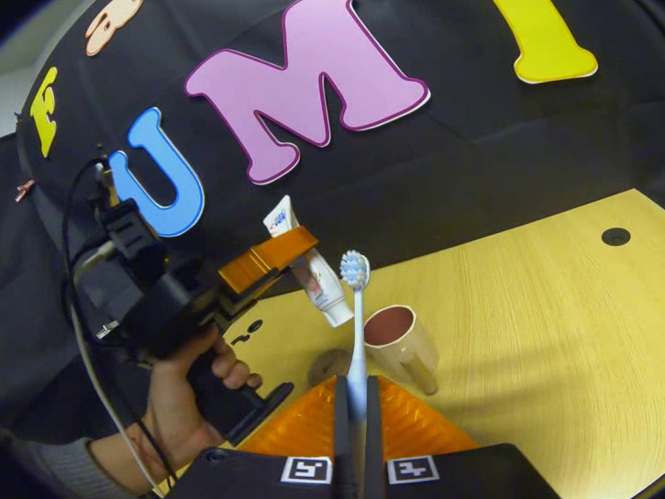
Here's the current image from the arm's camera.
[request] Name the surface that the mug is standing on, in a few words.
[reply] a light wooden tabletop
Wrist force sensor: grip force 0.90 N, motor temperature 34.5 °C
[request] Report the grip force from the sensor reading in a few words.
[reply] 0.90 N
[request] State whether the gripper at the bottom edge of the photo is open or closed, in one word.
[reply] closed
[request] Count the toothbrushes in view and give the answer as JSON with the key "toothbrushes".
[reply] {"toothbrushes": 1}
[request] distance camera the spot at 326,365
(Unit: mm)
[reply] 471 mm
